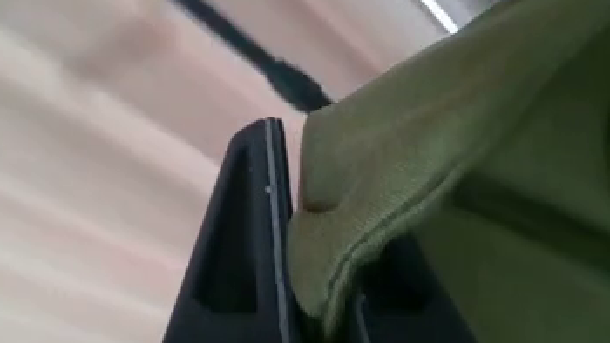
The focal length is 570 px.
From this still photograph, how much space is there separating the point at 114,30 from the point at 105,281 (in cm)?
58.1

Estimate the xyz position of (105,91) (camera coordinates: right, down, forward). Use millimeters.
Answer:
(-280, -113, 774)

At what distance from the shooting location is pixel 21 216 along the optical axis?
0.926 meters

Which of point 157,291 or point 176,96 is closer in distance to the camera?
point 176,96

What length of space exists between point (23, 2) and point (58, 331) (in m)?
0.816

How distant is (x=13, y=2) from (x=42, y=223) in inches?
16.95

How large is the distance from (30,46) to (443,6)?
54.2 cm

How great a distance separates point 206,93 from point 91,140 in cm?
19.3

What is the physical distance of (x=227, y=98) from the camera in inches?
32.53

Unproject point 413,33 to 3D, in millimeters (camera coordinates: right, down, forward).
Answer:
(149, -190, 798)

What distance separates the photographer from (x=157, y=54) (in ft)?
2.459

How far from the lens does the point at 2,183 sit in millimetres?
865

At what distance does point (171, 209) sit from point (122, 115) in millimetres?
232

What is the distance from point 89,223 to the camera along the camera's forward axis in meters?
0.971

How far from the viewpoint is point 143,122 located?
829mm

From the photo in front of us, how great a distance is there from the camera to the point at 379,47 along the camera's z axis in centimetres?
80.9

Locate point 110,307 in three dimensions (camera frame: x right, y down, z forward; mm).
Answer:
(-411, 288, 1173)

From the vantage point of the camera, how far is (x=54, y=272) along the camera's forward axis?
1056 millimetres

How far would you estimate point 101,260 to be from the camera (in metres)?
1.053

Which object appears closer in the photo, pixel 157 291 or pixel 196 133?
pixel 196 133
